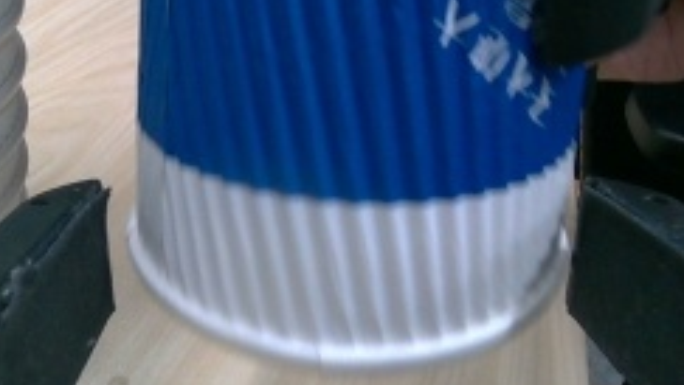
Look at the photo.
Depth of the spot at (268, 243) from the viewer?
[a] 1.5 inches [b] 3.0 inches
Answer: b
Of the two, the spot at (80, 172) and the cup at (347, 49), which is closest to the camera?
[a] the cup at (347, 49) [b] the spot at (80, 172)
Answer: a
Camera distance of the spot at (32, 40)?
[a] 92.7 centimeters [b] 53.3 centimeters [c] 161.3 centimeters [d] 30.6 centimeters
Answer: d
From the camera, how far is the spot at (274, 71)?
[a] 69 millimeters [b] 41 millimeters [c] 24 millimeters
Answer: a
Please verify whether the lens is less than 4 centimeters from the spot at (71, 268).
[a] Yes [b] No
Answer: b
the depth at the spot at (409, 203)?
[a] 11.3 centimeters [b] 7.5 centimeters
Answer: b
